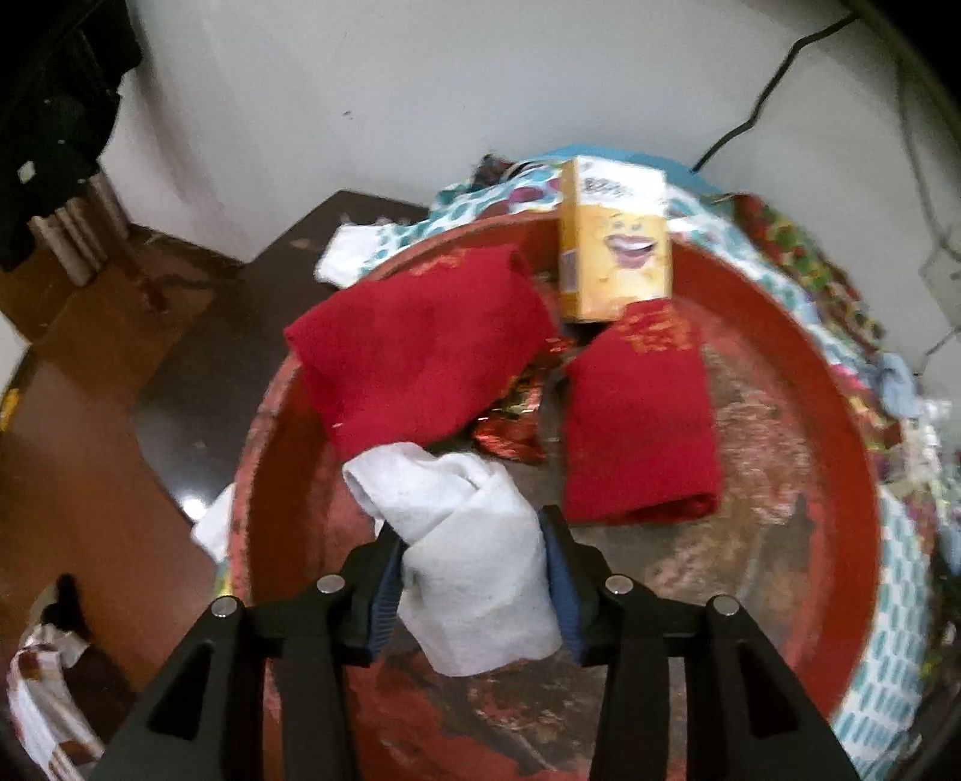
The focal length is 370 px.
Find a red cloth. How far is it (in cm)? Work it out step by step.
Position in the image: (405, 356)
Endpoints: (310, 398), (543, 302)
Size in the image = √((543 − 310)² + (398 − 302)²) = 252 px
True size ≈ 9.8 cm
Depth = focal length × true size / size in the image = 370 × 9.8 / 252 = 14.4 cm
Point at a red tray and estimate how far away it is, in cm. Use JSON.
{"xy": [498, 706], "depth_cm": 10.8}
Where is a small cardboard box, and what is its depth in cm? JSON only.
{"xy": [615, 248], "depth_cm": 15.2}
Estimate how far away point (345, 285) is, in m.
0.362
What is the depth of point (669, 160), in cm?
23.6
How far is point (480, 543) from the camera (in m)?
0.093
